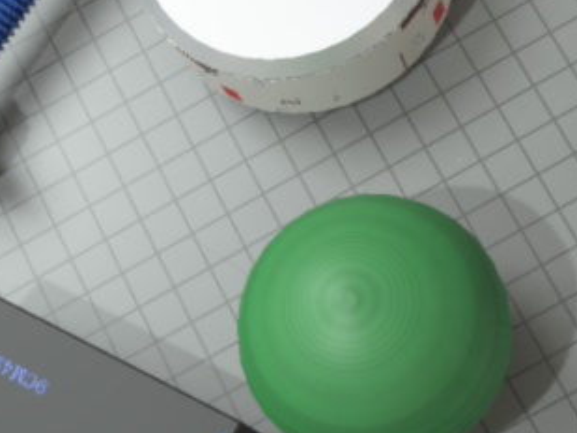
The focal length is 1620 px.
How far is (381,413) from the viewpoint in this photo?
1.190ft

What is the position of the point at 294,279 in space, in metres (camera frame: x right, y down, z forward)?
(0.001, 0.014, 0.368)

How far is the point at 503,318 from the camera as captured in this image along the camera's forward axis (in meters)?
0.377

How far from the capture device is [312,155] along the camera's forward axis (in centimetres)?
44.4

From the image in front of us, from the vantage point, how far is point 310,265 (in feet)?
1.206

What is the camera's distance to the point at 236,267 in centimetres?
44.0

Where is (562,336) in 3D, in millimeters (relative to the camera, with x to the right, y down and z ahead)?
(71, 31, 415)

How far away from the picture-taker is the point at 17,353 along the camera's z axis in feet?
1.373

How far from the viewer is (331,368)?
1.184ft

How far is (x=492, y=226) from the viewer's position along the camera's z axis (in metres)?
0.427

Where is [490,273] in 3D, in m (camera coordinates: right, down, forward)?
(0.047, 0.013, 0.378)

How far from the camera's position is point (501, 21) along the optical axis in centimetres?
44.3
